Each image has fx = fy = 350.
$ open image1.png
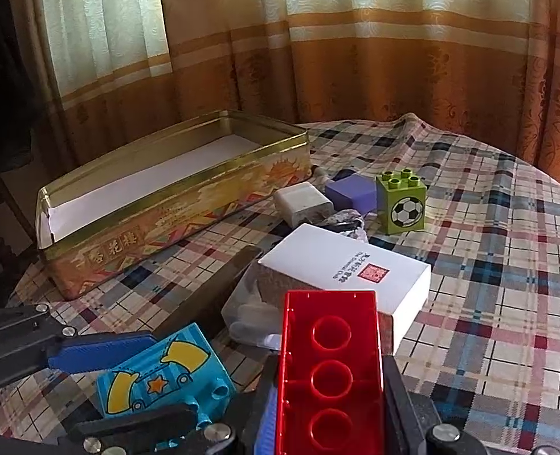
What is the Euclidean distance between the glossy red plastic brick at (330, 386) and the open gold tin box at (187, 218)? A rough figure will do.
Roughly 24 cm in a straight line.
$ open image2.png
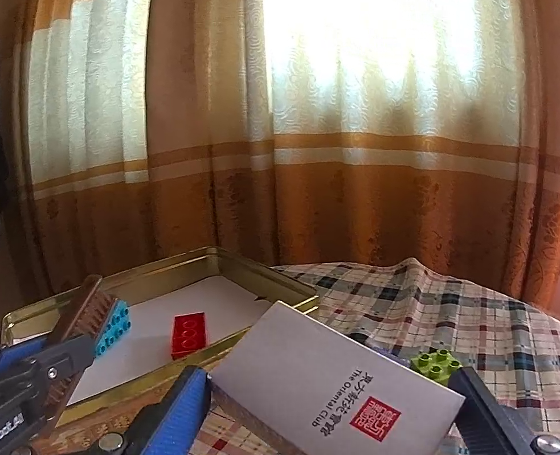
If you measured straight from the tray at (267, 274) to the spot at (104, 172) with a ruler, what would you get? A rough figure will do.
That's roughly 88 cm.
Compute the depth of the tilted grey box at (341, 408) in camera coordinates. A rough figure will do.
Approximately 9 cm.
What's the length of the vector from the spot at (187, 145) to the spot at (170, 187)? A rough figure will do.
That's roughly 11 cm.
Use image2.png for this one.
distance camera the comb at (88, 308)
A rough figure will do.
Its depth is about 18 cm.
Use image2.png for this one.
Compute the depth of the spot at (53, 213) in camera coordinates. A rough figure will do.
That's 121 cm.
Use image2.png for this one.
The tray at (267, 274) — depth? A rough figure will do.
38 cm from the camera.
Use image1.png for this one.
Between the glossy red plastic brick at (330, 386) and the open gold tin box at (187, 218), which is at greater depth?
The open gold tin box is farther.
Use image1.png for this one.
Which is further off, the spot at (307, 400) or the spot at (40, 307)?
The spot at (40, 307).
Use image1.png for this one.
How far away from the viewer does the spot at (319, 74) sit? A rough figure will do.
It's 74 cm away.
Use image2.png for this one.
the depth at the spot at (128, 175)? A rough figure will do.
The spot at (128, 175) sits about 95 cm away.
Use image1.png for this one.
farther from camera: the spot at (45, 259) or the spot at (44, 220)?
The more distant is the spot at (44, 220).
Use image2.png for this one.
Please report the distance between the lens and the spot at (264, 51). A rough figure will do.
It's about 72 cm away.
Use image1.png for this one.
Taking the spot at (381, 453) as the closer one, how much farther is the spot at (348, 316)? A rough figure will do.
The spot at (348, 316) is 3 cm farther back.
